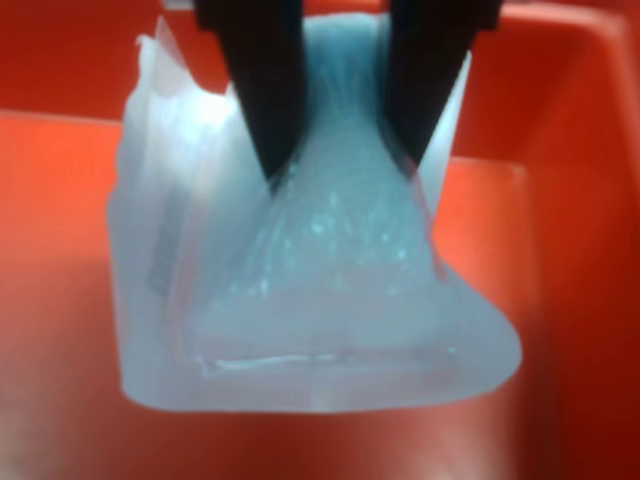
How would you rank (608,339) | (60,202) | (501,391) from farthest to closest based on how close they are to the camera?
1. (60,202)
2. (501,391)
3. (608,339)

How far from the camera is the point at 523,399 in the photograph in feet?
0.58

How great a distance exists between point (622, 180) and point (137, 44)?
0.478 feet

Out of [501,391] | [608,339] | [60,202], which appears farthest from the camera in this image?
[60,202]

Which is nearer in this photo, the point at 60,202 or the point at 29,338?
the point at 29,338

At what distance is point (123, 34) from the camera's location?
18.9 cm

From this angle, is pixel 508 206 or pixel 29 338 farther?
pixel 508 206

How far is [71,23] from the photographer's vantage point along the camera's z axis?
18.7 cm

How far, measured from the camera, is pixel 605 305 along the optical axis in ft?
0.52

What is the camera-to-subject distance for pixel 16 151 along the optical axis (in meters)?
0.21

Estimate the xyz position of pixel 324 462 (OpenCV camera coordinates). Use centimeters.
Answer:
(0.1, 6.1, 16.4)

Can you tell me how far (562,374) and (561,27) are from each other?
3.91 inches

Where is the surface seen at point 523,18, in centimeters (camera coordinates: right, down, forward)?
(5.8, -6.1, 17.6)

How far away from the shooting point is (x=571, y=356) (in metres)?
0.17

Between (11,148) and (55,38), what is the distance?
42mm

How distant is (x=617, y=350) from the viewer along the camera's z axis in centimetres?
15.0

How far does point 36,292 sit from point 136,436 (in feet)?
0.18

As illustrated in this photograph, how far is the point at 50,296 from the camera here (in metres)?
0.18

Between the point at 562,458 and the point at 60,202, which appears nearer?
the point at 562,458

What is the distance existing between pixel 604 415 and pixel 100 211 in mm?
158

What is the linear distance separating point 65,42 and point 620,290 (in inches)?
6.91

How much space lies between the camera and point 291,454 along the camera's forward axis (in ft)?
0.54

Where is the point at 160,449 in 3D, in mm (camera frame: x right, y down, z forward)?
(-42, 57, 162)
